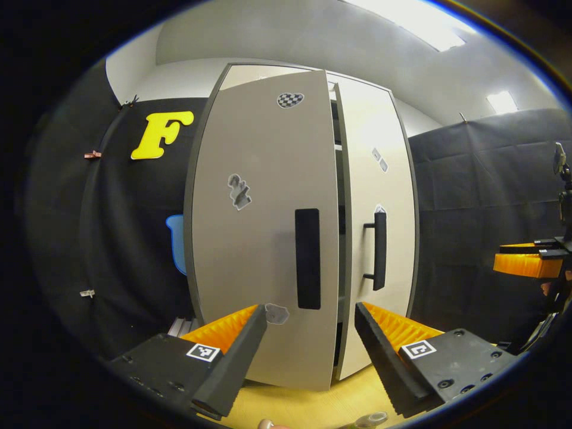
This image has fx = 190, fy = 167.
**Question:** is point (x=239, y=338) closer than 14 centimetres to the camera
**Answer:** Yes.

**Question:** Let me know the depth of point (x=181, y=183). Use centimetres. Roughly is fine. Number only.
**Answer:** 75

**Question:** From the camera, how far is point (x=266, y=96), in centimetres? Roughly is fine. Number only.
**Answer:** 33

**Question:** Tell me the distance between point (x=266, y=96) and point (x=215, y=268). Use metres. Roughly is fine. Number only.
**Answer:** 0.40

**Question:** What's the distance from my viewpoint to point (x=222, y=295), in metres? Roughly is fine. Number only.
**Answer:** 0.31

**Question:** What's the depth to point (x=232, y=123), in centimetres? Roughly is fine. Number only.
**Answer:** 34

